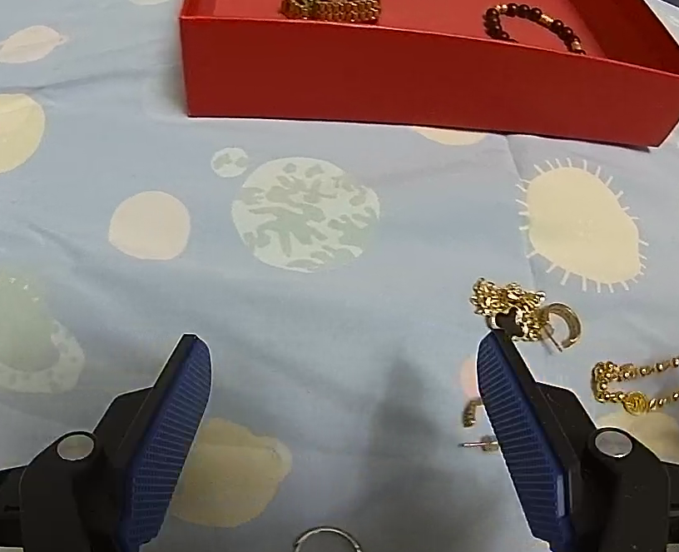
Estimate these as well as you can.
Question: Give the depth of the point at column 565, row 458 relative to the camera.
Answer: 0.076 m

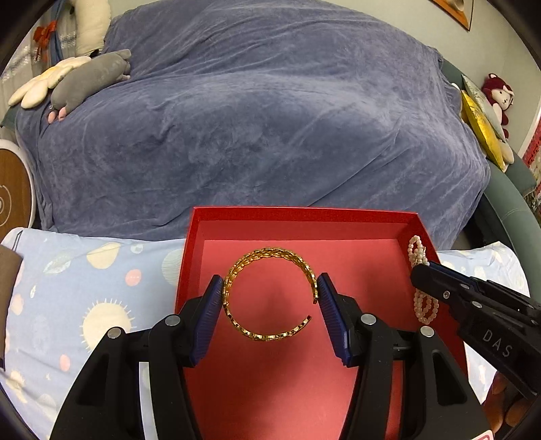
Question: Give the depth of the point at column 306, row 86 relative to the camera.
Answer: 0.563 m

